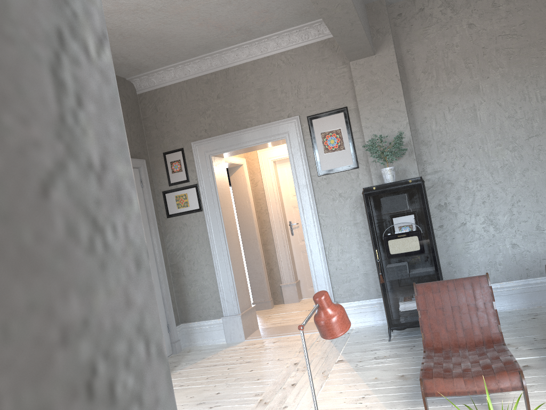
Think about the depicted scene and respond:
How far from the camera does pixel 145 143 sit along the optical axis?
19.0ft

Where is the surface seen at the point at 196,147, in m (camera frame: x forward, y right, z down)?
(5.58, -1.15, -0.68)

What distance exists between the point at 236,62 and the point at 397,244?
2772mm

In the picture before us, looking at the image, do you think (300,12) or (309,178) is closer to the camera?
(300,12)

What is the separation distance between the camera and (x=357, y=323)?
16.8 feet

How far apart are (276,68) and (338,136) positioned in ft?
3.45

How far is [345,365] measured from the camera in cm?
401

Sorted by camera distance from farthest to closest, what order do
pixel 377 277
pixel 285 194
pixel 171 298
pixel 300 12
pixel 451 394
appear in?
pixel 285 194, pixel 171 298, pixel 377 277, pixel 300 12, pixel 451 394

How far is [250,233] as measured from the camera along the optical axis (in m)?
7.13

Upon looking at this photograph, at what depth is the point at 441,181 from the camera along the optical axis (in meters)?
4.85

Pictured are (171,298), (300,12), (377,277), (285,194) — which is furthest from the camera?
(285,194)

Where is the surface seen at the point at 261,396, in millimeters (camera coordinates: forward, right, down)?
(3674, -248, 1487)

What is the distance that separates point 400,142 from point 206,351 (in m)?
3.14

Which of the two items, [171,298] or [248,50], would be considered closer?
[248,50]

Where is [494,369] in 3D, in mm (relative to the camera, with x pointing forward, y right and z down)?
(2446, 1039, 852)

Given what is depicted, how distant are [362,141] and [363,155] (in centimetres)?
15

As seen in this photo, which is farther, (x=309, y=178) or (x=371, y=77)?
(x=309, y=178)

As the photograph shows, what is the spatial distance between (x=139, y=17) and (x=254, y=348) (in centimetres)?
345

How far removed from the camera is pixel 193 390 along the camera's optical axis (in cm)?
413

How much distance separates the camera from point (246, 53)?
211 inches

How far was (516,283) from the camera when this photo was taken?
4.65 metres

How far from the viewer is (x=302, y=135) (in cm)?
522

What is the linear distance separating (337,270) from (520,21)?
122 inches
